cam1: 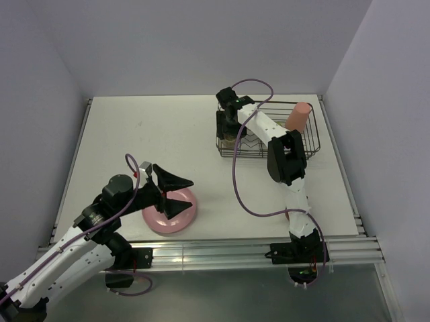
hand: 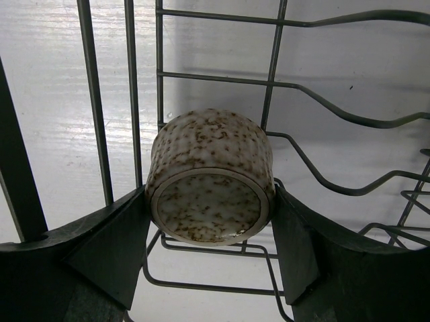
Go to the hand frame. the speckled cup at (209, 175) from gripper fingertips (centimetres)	3.7
